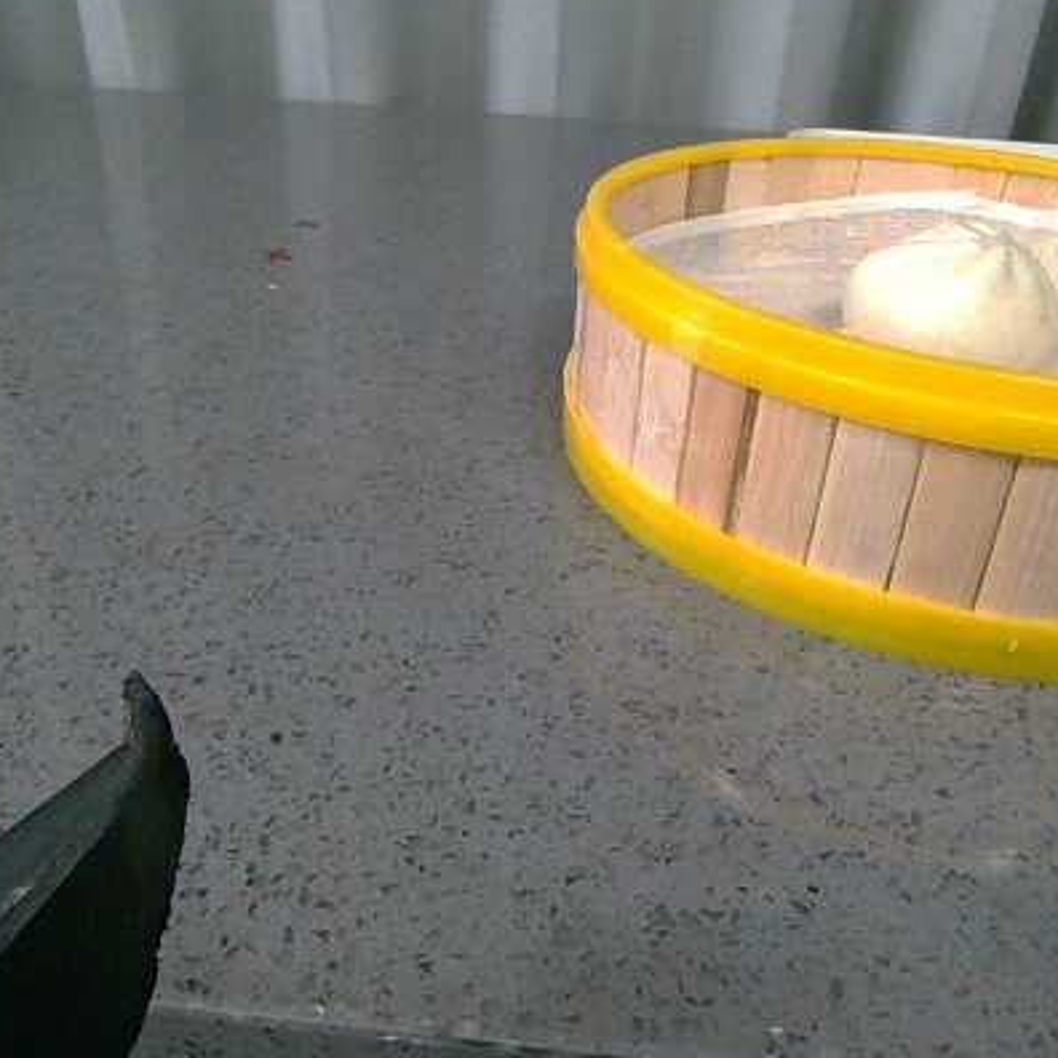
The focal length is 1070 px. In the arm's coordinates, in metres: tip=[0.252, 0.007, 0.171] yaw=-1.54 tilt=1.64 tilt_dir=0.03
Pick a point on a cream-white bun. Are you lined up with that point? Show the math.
Cream-white bun: at (957, 289)
Where the gripper would land if it went straight down: below the picture
Error right in the picture ≈ 0.107 m
Error up in the picture ≈ 0.198 m
Picture right, in the arm's axes = (cos(yaw), sin(yaw)) = (cos(-1.54), sin(-1.54)) = (0.031, -1.000)
Picture up, in the arm's axes = (-sin(yaw), cos(yaw)) = (1.000, 0.031)
Move = error right × picture right + error up × picture up = 0.107 × (0.031, -1.000) + 0.198 × (1.000, 0.031) = (0.201, -0.101) m
Target = tip + move = (0.252, 0.007) + (0.201, -0.101) = (0.453, -0.094) m
Distance to move = √(0.201² + (-0.101)²) = 0.225 m
Lined up (within 0.02 m)? 0.225 ≥ 0.02, so no
